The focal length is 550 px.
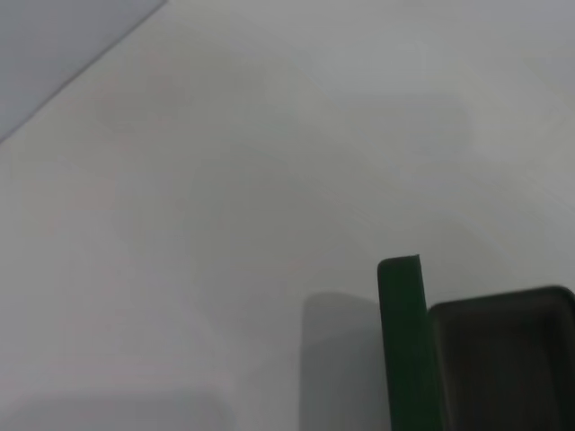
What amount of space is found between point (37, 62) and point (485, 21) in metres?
0.27

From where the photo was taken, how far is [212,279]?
284 millimetres

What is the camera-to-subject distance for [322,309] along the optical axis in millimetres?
276

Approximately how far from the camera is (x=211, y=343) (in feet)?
0.89

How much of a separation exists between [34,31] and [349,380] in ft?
0.79

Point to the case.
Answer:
(402, 341)

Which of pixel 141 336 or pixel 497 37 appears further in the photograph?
pixel 497 37

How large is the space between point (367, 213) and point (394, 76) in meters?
0.09

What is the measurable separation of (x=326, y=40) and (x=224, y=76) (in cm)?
6.8

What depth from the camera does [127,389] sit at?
0.26 meters

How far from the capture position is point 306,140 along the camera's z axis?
0.32 m

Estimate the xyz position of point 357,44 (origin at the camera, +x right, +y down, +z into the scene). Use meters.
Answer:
(0.047, -0.108, 0.341)

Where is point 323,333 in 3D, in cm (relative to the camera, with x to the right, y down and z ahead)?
(2.1, 5.7, 27.1)

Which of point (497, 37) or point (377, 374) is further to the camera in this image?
point (497, 37)

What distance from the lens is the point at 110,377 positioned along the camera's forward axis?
267 mm

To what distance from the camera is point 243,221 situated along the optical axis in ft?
0.97

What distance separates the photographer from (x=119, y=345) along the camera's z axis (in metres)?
0.27
